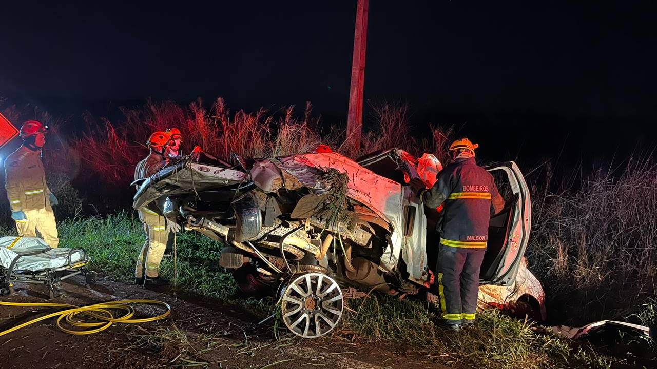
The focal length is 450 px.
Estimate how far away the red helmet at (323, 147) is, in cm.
506.2
